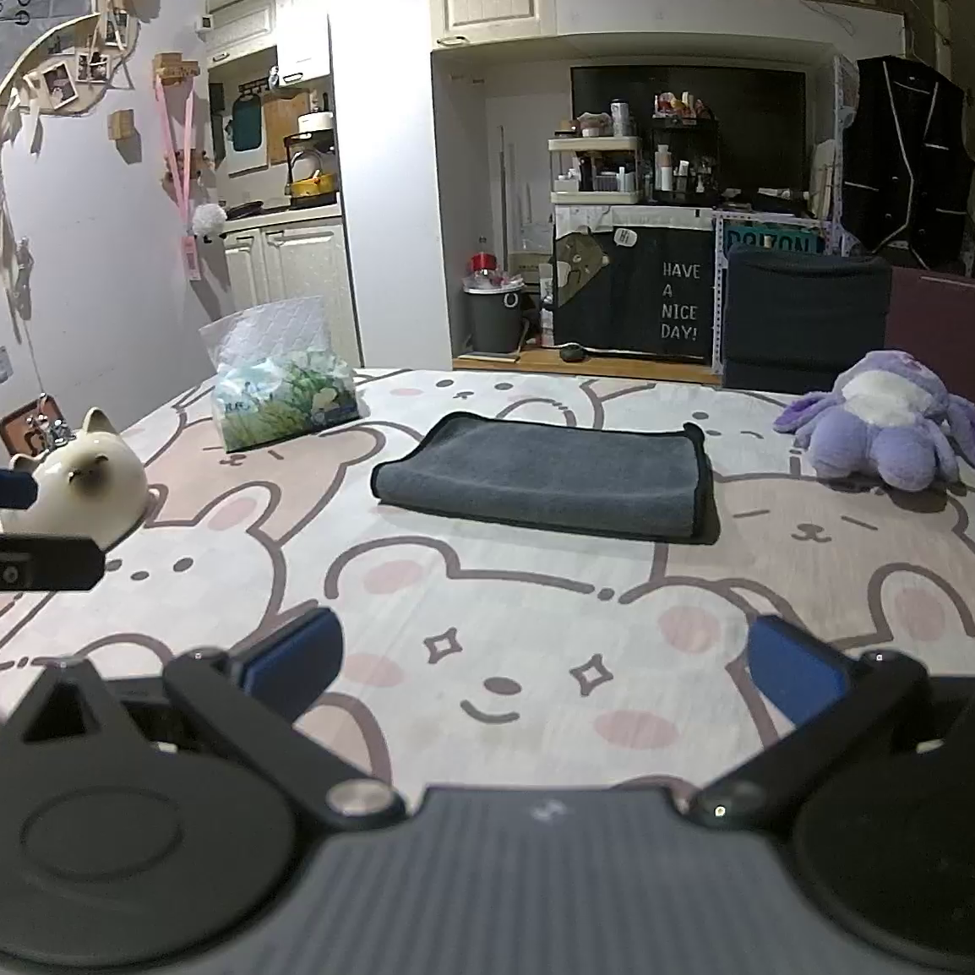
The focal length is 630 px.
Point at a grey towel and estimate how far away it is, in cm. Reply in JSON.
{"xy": [479, 468], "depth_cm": 60.9}
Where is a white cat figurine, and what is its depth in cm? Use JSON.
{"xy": [89, 480], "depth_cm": 49.4}
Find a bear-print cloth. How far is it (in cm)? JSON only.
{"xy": [503, 656], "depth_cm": 40.5}
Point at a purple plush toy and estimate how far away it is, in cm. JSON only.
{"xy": [878, 422], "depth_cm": 55.1}
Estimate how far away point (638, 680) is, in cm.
38.0
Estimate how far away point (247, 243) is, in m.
2.513
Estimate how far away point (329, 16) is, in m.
1.905
